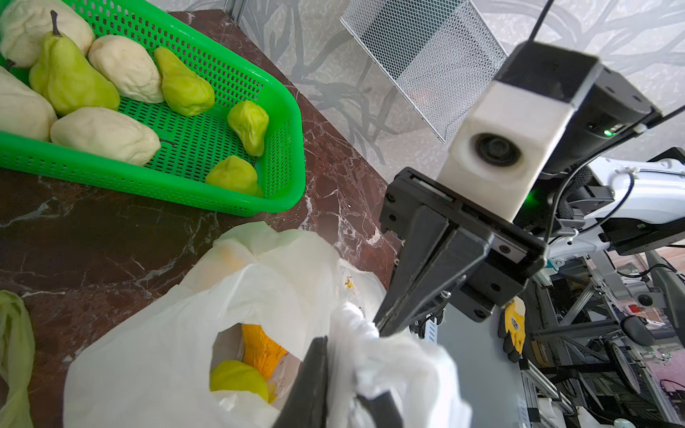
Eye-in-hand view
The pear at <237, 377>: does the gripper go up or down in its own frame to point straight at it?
Move the gripper down.
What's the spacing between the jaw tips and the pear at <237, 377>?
Close to 208 mm.
